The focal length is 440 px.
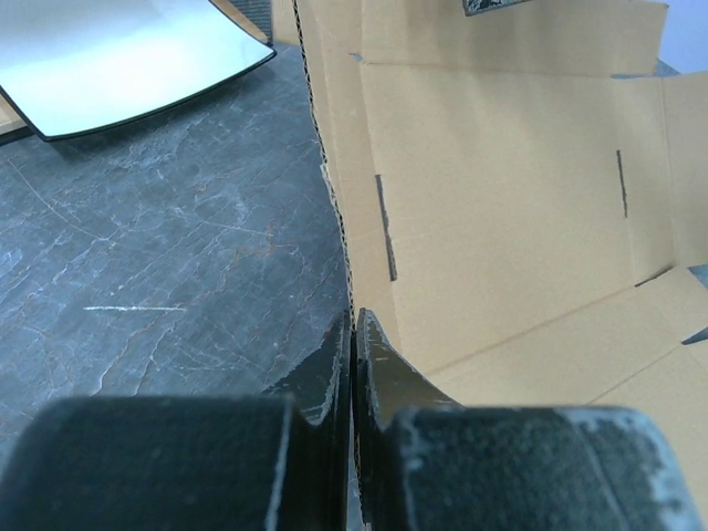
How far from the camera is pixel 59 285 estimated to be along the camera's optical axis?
0.993 feet

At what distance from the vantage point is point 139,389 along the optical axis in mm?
277

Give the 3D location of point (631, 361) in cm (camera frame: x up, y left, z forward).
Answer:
(-7.2, -20.7, 32.8)

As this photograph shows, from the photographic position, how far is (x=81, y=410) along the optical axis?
3.4 centimetres

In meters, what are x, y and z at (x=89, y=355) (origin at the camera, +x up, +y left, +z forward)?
(-0.058, 0.179, 0.283)

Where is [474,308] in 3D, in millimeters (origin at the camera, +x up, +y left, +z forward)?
(-27, -73, 280)

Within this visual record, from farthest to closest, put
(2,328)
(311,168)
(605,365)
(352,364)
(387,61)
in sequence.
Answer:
(311,168) > (605,365) > (2,328) > (387,61) > (352,364)

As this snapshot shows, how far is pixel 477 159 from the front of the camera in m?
0.278

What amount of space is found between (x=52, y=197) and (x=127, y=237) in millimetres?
71

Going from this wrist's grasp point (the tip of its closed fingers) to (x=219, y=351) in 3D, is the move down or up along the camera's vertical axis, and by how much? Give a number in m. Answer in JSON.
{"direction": "down", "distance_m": 0.039}

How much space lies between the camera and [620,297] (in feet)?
1.167

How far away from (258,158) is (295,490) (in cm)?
37.9

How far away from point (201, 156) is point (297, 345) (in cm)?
19.5

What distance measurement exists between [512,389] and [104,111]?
378 mm

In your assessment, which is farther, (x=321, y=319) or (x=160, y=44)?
(x=160, y=44)

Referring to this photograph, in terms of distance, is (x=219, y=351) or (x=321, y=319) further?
(x=321, y=319)

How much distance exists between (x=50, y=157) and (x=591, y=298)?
1.493 feet

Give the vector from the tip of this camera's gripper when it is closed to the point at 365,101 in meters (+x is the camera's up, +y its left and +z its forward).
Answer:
(0.107, -0.004, 0.082)

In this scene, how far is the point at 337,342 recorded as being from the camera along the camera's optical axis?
0.112 m

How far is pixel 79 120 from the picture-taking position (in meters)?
0.336

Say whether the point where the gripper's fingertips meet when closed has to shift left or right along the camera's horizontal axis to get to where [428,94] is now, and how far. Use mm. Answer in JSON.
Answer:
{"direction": "right", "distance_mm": 42}

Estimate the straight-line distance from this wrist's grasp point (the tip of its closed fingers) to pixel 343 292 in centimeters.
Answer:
18.8

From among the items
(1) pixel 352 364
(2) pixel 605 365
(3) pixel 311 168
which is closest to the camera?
(1) pixel 352 364

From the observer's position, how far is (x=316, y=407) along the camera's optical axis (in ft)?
0.236

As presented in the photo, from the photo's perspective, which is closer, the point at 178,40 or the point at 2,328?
the point at 2,328

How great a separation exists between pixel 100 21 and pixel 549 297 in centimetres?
47.2

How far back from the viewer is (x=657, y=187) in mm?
386
